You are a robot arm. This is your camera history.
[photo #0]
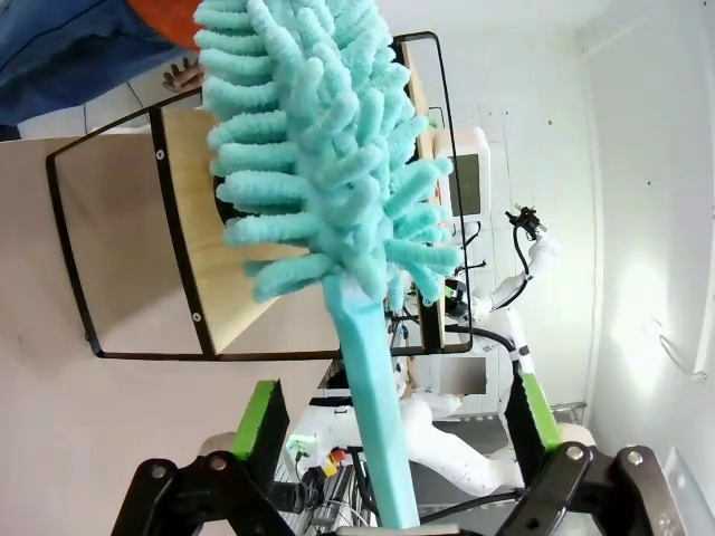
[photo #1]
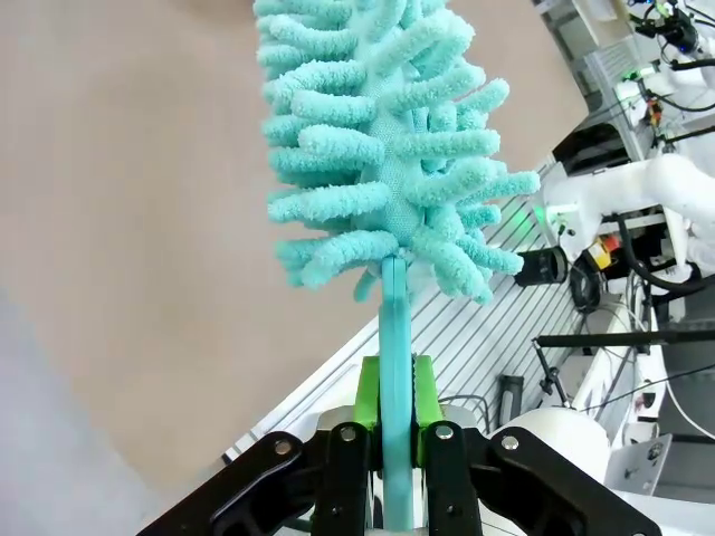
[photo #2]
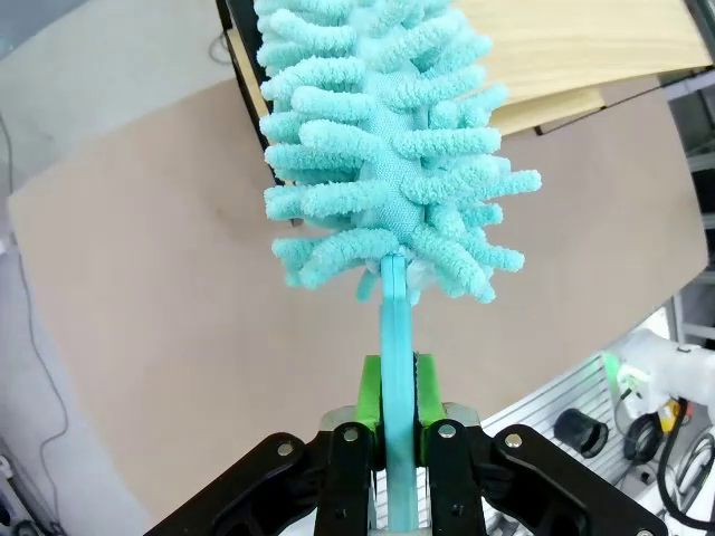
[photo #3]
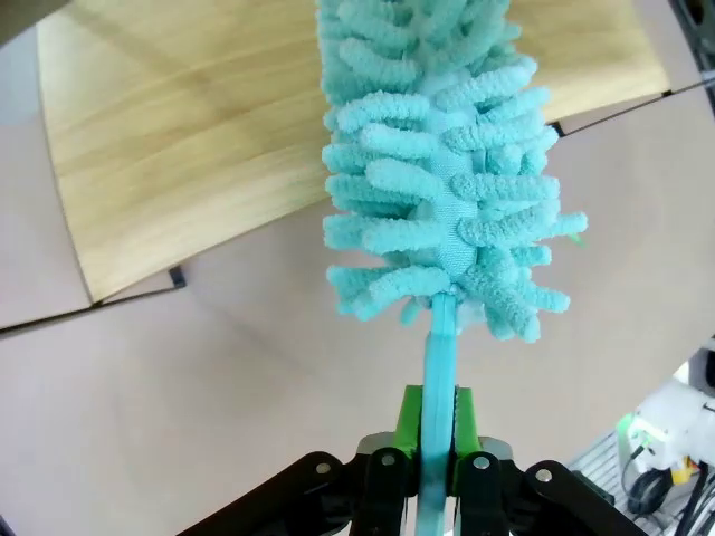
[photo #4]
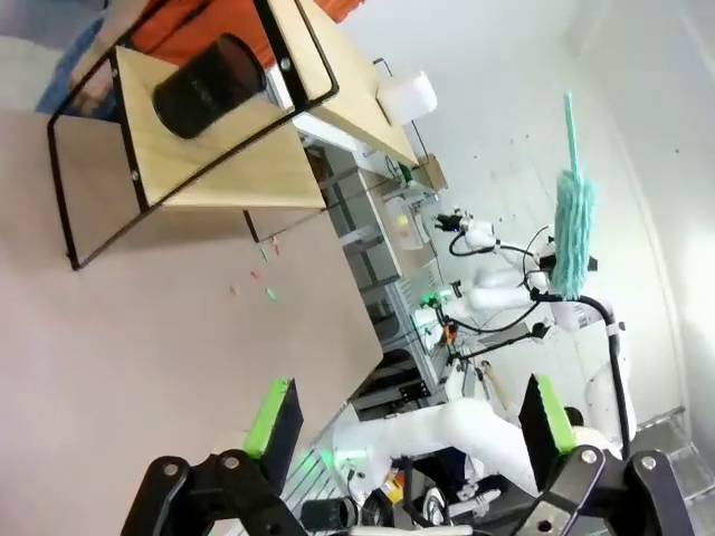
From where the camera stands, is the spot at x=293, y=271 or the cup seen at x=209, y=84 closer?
The cup seen at x=209, y=84.

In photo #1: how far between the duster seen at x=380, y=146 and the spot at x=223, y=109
Approx. 0.3 m.

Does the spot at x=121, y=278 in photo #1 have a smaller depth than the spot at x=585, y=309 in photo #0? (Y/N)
Y.

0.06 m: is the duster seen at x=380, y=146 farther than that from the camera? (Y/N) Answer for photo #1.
Y.

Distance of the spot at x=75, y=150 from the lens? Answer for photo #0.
Approx. 0.3 m.

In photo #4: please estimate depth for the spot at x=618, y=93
Approx. 2.7 m.

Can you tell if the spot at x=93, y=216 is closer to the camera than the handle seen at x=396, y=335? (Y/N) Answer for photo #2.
N.

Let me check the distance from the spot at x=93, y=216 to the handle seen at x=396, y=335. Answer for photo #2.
Approx. 0.5 m.

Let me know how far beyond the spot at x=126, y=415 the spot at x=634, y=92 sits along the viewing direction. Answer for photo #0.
Approx. 2.1 m.

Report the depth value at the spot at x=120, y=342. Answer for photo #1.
Approx. 0.3 m.

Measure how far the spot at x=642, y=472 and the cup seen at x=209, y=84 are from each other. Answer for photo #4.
Approx. 0.4 m.

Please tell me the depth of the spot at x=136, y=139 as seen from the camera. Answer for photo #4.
Approx. 0.3 m.

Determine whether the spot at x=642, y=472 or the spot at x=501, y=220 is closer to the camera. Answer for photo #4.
The spot at x=642, y=472.

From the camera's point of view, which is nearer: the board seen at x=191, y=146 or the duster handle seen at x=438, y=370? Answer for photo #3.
The duster handle.

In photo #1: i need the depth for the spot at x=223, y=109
Approx. 0.4 m.

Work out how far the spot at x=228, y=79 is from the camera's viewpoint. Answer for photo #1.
Approx. 0.4 m.

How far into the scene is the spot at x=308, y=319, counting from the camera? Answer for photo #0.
Approx. 0.9 m.

